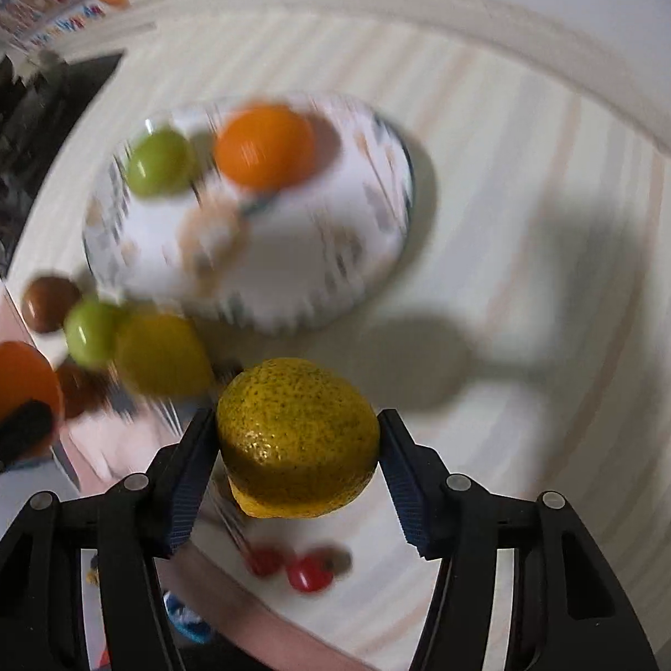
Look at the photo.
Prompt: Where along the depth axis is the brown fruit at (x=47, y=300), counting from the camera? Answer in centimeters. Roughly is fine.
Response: Estimated at 25 cm.

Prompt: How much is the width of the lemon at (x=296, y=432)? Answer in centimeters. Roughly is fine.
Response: 5 cm wide.

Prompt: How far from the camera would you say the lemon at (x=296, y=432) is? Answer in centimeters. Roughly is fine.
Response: Its depth is about 9 cm.

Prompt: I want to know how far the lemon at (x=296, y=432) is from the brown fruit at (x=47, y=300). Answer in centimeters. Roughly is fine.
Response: About 28 cm, straight-line.

